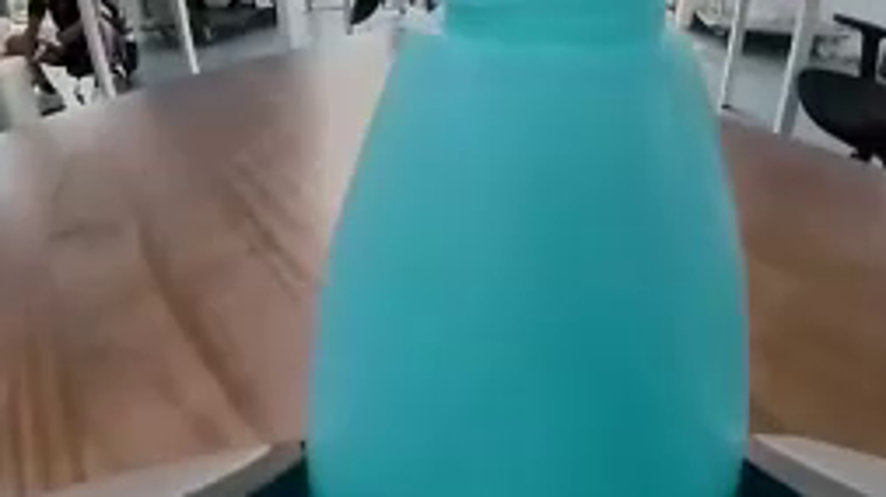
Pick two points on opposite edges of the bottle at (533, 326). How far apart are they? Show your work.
Real size ≈ 5.7 cm
Edge pixels: (322, 314), (745, 339)
Apparent size = √((745 − 322)² + (339 − 314)²) = 424 px
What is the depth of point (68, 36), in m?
2.230
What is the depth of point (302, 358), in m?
0.178
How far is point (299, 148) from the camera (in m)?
0.334
